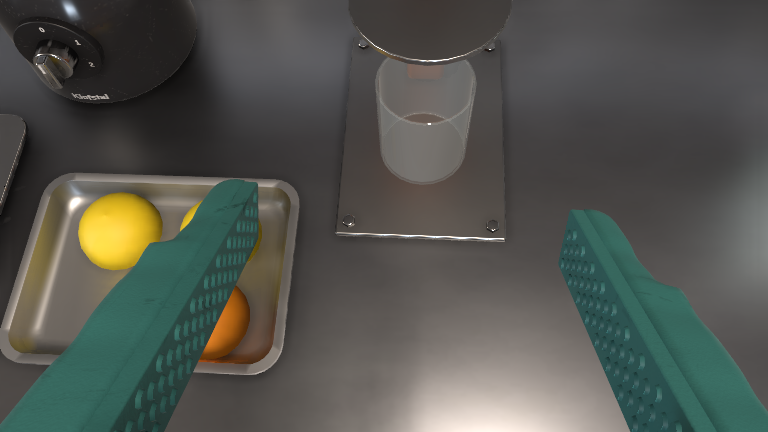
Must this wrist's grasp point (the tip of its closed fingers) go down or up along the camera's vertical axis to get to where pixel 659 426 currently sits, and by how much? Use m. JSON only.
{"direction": "down", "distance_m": 0.032}

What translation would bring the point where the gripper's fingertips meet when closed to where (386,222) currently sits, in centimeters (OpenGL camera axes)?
(-0.5, -0.4, -38.9)

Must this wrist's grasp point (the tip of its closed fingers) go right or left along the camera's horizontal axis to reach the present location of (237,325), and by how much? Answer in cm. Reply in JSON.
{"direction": "left", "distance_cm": 12.5}

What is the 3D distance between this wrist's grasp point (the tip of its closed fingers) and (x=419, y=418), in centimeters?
36.1

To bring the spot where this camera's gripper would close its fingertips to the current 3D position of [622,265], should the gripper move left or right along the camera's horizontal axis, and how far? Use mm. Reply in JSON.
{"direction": "right", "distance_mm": 44}

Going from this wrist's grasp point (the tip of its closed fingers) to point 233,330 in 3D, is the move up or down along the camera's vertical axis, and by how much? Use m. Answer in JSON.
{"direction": "down", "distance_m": 0.090}

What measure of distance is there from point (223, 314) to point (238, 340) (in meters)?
0.03

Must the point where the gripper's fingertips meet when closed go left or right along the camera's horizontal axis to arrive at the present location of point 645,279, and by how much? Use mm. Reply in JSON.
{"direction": "right", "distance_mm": 47}

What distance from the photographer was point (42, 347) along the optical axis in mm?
522

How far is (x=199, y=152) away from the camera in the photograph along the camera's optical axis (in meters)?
0.60

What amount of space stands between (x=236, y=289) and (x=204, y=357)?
0.06 m

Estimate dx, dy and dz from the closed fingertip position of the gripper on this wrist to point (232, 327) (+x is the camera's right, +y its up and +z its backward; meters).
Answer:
(-0.128, -0.087, -0.336)

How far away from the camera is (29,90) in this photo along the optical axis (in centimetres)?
63.8

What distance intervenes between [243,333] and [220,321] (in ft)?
0.09

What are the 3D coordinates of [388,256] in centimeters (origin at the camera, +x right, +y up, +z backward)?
(0.4, -3.5, -55.0)

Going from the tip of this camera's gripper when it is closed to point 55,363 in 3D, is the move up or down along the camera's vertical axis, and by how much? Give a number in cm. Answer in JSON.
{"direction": "down", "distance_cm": 2.0}

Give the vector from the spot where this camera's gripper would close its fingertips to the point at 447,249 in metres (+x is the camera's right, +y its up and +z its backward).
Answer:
(0.048, -0.027, -0.383)

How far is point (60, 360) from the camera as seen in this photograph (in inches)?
3.72

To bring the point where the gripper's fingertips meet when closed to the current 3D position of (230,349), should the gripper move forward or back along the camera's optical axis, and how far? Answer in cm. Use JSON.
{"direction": "forward", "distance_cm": 34.5}

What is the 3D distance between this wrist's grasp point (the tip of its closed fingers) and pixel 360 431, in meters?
0.36
